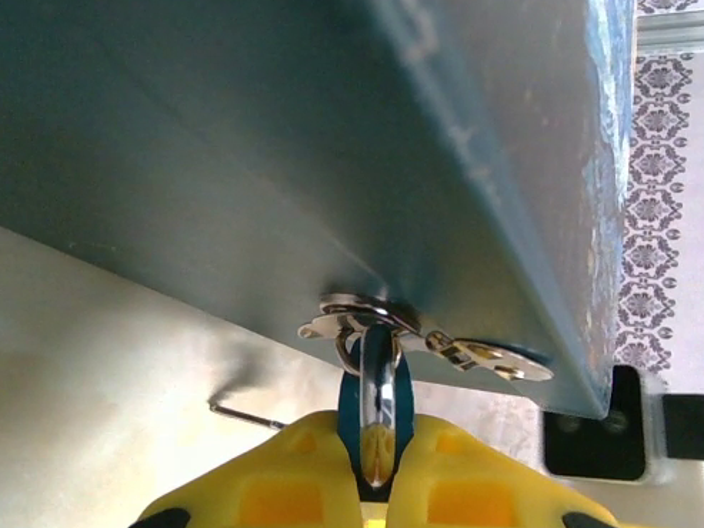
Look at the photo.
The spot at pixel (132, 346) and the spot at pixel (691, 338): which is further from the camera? The spot at pixel (691, 338).
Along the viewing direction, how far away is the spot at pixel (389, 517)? 6.4 cm.
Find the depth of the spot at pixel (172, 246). 7.8 cm.
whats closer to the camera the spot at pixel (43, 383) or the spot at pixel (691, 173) The spot at pixel (43, 383).
